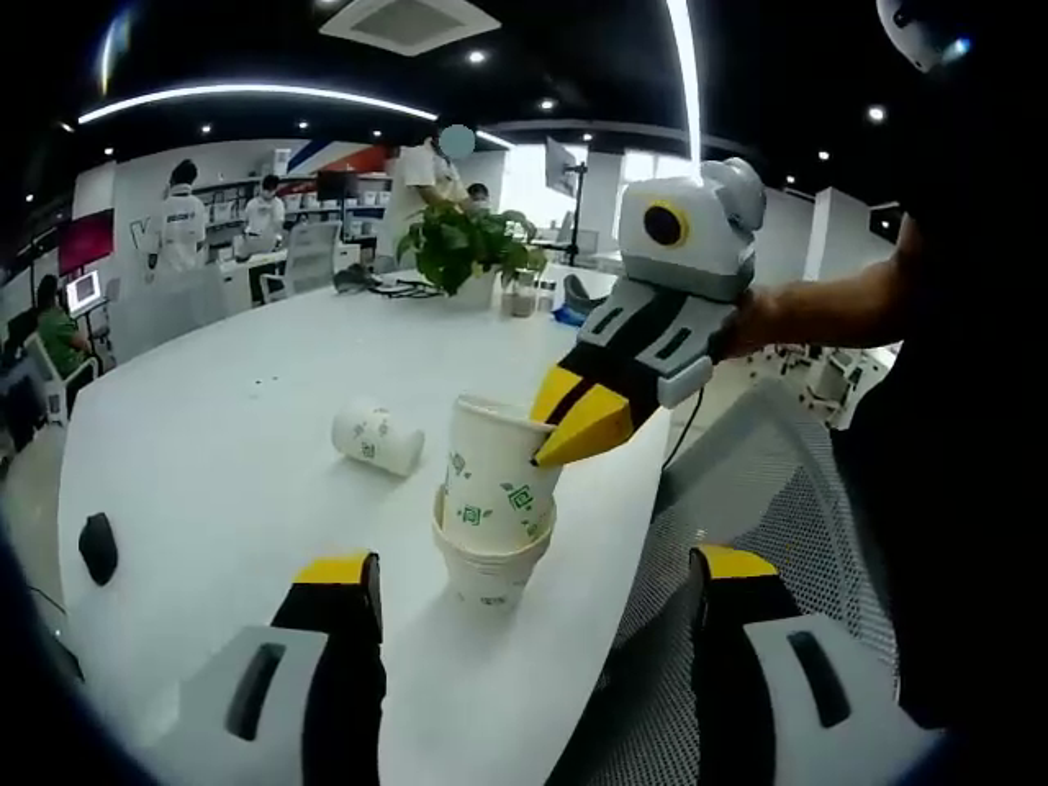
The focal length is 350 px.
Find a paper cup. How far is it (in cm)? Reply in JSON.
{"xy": [500, 498], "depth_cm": 16.3}
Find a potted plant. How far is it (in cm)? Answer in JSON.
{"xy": [460, 246], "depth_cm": 75.7}
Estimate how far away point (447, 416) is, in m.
0.453
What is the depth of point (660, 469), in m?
0.402
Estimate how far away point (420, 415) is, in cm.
44.8
